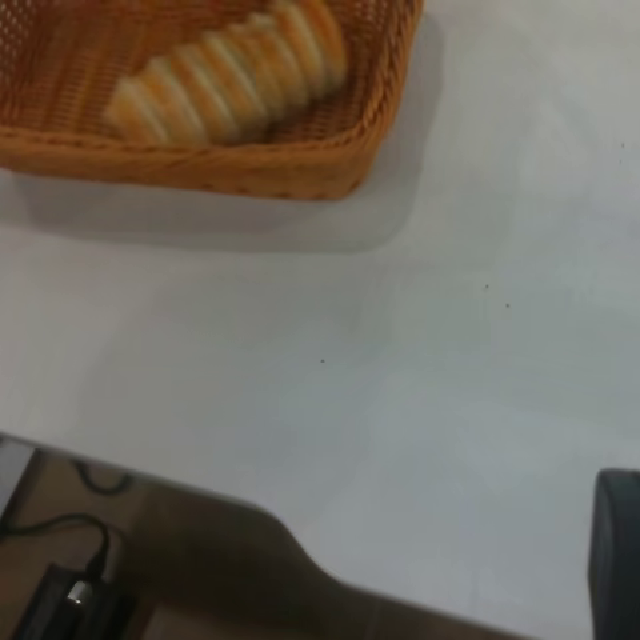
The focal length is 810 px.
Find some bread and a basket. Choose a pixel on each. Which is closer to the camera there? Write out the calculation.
Bread: at (228, 80), depth ≈ 46.1 cm
Basket: at (202, 166), depth ≈ 41.3 cm
Depths: 41.3 < 46.1
Closer: basket
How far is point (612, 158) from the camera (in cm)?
50.7
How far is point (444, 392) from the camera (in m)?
0.444
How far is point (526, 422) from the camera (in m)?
0.436
